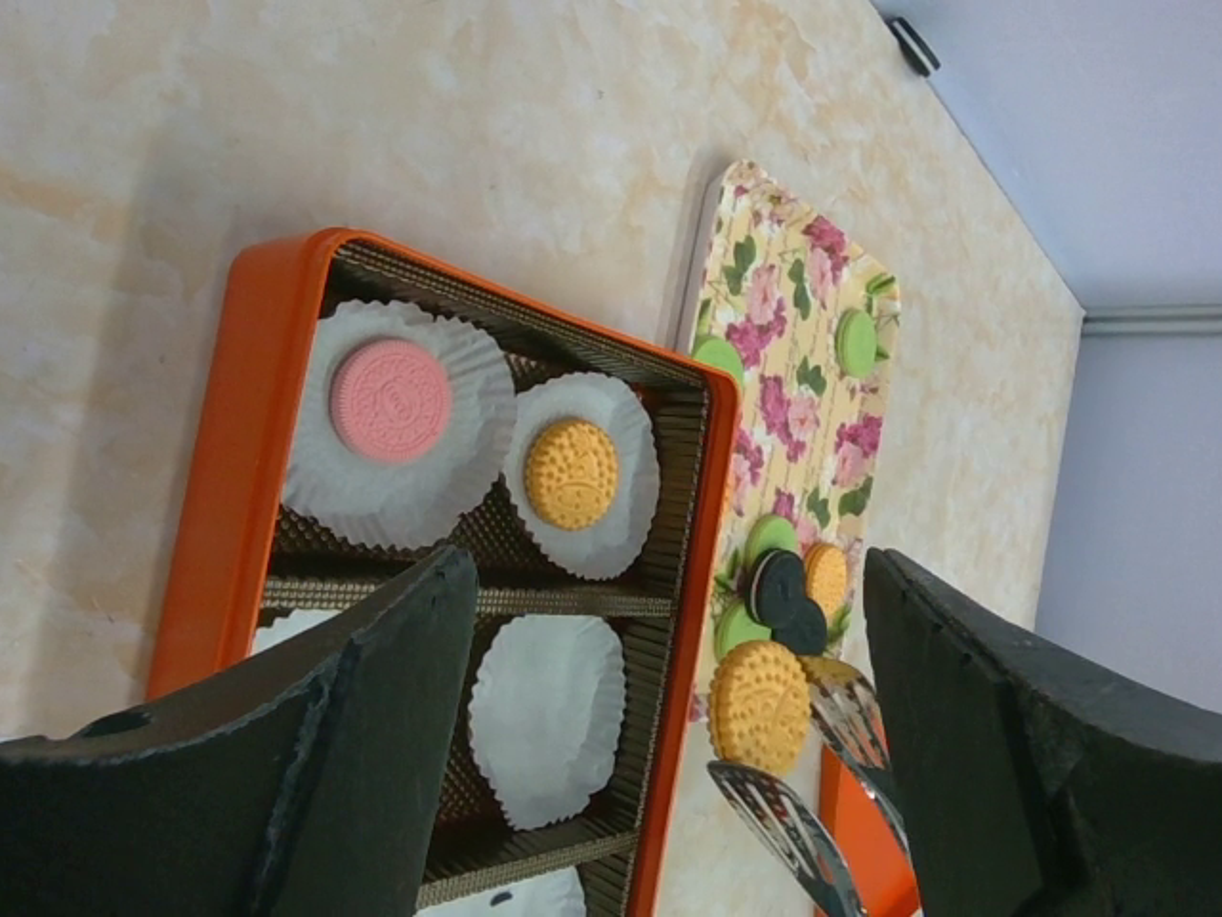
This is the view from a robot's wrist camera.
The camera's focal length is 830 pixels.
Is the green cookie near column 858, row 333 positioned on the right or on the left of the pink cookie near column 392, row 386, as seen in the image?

Right.

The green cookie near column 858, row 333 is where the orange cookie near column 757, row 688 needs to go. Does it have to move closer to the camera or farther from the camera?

Farther.

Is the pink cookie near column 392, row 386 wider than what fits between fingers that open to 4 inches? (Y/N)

N.

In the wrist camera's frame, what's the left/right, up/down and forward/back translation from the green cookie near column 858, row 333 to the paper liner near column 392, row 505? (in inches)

Left by 9.0 inches, then down by 4.0 inches, then back by 10.1 inches.

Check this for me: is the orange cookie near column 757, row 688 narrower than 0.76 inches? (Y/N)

N.

